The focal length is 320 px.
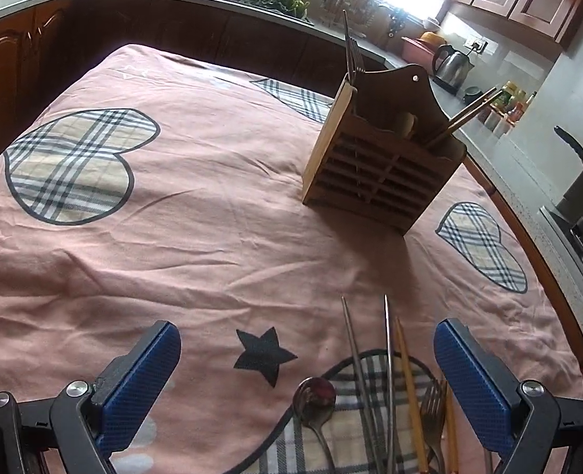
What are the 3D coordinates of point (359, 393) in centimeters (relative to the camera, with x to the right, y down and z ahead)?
(5.1, 12.0, 22.2)

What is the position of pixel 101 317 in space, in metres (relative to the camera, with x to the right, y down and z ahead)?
(-0.131, 0.055, 0.187)

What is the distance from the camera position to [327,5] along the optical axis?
53.55 inches

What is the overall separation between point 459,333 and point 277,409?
0.478 ft

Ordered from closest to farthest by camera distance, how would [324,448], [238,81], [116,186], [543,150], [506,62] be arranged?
1. [324,448]
2. [116,186]
3. [238,81]
4. [543,150]
5. [506,62]

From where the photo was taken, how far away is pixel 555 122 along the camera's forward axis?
0.729 metres

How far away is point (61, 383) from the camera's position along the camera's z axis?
5.81 inches

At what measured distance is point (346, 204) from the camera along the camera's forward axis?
36.5 cm

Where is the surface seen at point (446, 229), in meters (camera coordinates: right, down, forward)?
(0.232, -0.011, 0.443)

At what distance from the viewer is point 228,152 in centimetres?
36.6

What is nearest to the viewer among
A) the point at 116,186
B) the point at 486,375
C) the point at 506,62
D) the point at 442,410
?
the point at 486,375

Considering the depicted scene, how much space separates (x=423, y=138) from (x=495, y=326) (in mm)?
249

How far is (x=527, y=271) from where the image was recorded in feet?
1.485

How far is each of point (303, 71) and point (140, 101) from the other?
3.618ft

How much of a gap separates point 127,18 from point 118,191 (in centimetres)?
129.5

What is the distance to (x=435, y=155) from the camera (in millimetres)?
315

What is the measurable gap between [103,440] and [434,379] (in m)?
0.271

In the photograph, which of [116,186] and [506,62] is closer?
[116,186]

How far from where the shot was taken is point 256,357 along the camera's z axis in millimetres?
213

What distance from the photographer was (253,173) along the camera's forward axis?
0.361 metres

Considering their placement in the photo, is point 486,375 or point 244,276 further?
point 244,276

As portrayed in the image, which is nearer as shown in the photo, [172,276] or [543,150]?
[172,276]

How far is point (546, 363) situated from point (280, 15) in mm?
1433
